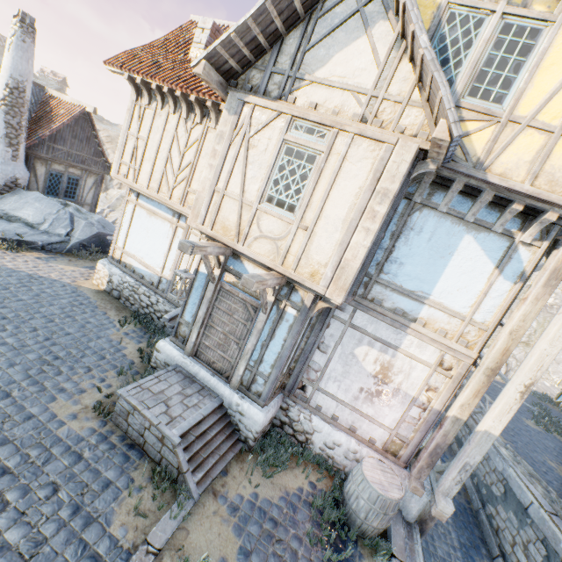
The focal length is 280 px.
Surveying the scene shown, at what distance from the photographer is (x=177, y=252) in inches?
356

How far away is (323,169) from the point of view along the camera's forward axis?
5.29m

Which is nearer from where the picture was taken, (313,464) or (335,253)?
(335,253)

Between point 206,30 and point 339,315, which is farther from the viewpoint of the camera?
point 206,30

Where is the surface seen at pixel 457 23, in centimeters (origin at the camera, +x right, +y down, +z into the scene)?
(300, -436, 476)

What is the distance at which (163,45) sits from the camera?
8.90 m

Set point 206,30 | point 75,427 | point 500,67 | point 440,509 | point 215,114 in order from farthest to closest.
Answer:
point 206,30 > point 215,114 > point 440,509 > point 75,427 > point 500,67

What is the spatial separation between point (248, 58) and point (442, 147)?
14.0ft

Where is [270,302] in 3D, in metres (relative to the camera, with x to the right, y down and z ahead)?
(-0.23, 0.46, 5.99)

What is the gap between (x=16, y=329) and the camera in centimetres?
695

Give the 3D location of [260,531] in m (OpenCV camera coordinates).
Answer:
(-0.36, 4.38, 4.91)

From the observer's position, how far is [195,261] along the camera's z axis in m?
8.83

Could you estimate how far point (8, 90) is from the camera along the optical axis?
11180 mm

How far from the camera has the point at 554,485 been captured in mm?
10211

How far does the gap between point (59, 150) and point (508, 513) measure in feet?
78.1

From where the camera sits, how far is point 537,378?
17.2 ft

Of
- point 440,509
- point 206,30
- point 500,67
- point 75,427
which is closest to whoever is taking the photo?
point 500,67

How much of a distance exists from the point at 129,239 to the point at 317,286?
7698 millimetres

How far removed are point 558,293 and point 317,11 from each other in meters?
40.0

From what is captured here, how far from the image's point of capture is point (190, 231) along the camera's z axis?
28.8 ft

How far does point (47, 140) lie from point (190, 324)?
43.2 ft

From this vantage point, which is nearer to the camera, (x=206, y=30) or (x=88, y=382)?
(x=88, y=382)

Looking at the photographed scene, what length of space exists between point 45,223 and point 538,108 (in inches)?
629
